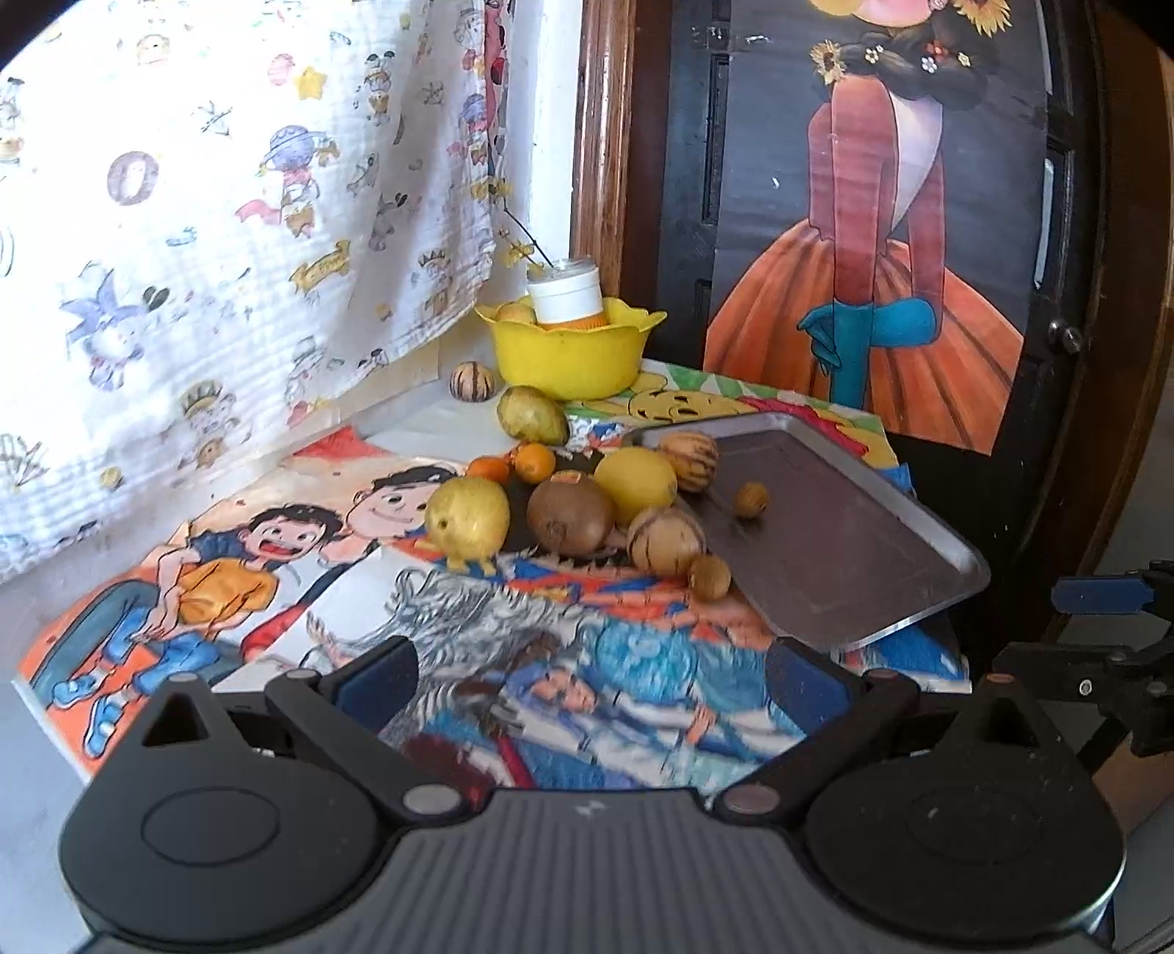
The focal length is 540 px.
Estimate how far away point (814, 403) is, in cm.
67.3
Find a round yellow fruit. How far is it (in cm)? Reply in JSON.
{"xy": [467, 518], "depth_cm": 31.8}
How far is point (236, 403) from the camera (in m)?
0.307
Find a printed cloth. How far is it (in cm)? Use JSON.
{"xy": [246, 210], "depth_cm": 25.6}
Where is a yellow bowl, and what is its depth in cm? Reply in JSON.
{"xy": [577, 362], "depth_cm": 56.3}
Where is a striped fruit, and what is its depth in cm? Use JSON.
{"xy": [690, 452], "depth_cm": 40.7}
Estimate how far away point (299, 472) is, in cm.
41.6
